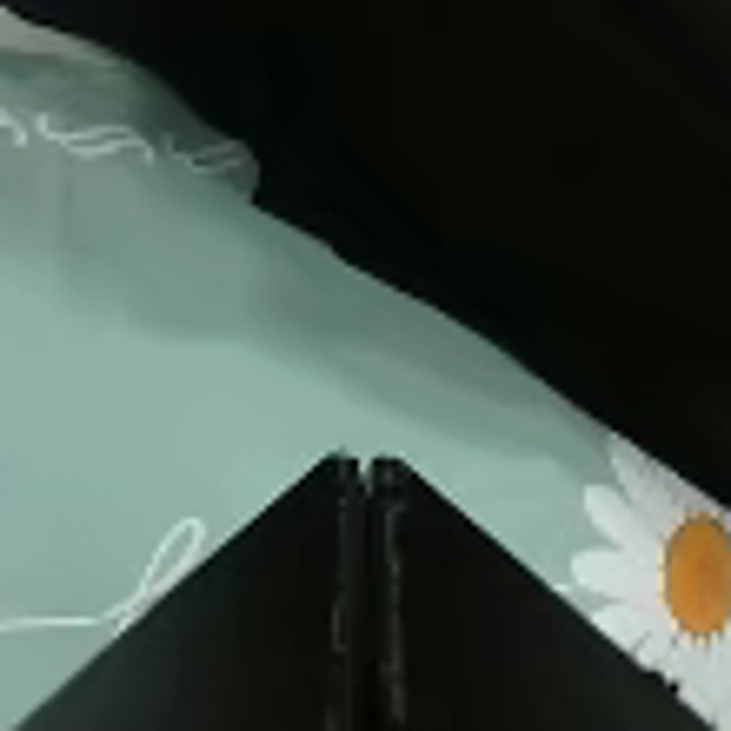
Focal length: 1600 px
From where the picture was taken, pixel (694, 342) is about 52.5 cm away.
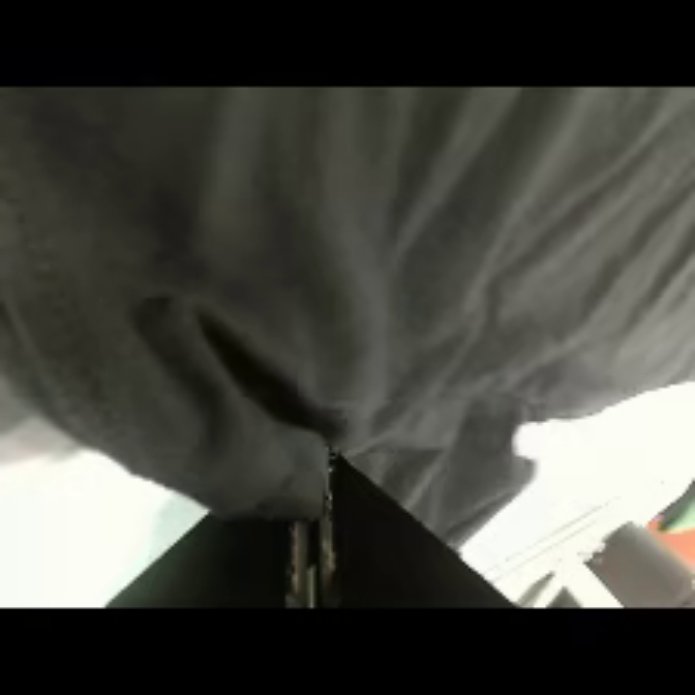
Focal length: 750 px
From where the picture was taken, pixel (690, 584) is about 57.7 cm away.
